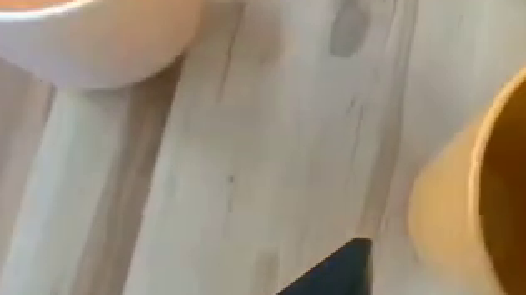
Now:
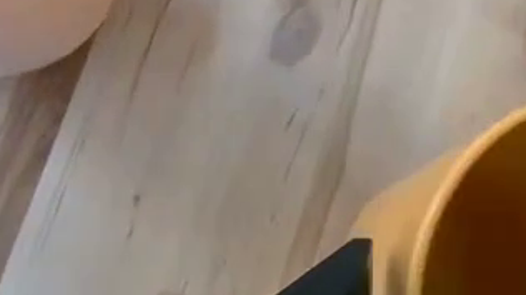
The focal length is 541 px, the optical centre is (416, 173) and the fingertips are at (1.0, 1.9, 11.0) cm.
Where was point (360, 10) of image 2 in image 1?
[401, 3]
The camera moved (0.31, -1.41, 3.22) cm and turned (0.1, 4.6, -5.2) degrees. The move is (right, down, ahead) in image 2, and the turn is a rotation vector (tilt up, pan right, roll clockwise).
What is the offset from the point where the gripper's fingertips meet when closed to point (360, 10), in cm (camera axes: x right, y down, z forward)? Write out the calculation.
In image 1: (401, 3)
Lens distortion: small
Corrected for the turn = (401, 3) rotated by (-0.1, -4.6, 5.2) degrees = (373, 1)
Shift in x = 373 - 360 = 13 px
Pixels from centre = 373 - 416 = -43 px
Depth = (focal length * move right - pixels from centre * move ahead) / shift = (541 * 0.31 - (-43) * 3.22) / 13 = (167.71 - (-138.46)) / 13 = 306.17 / 13 = 23.6 cm
Right of the camera = (x - centre x) * depth / focal length = (360 - 416) * 23.6 / 541 = -2.4 cm
Down from the camera = (y - centre y) * depth / focal length = (10 - 173) * 23.6 / 541 = -7.1 cm
Offset = (right, down, depth) - fingertips = (-2.4, -7.1, 23.6) - (1.0, 1.9, 11.0) = (-3.4, -9.0, 12.6) cm
Between the fingers? no
